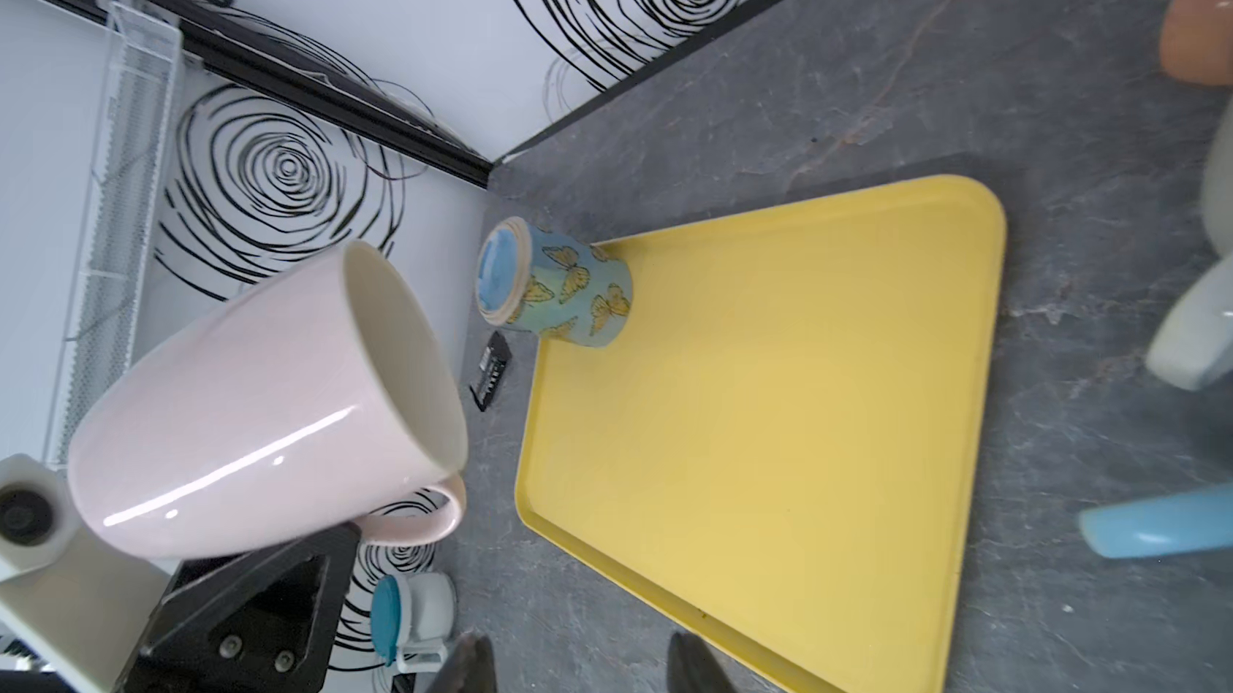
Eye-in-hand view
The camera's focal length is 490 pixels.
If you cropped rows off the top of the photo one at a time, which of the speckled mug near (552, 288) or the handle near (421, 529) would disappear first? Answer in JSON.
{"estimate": "the speckled mug"}

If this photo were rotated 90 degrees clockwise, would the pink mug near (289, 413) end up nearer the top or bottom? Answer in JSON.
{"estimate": "top"}

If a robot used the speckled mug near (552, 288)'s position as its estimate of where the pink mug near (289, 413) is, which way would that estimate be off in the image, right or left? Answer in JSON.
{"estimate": "right"}

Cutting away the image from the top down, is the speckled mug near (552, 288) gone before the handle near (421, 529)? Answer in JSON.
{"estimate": "yes"}

